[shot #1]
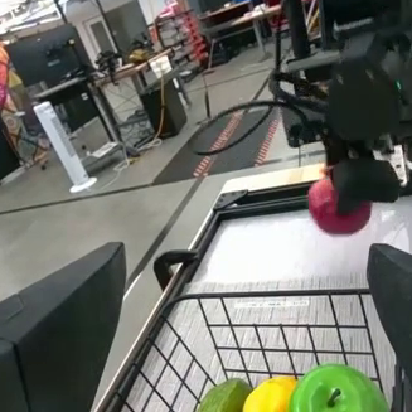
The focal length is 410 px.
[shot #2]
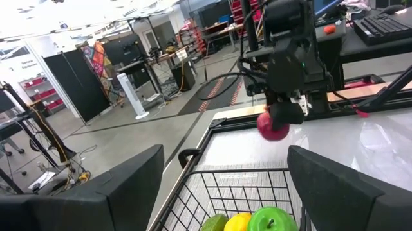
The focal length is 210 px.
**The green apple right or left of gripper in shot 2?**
right

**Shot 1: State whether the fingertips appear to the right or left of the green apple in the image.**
left

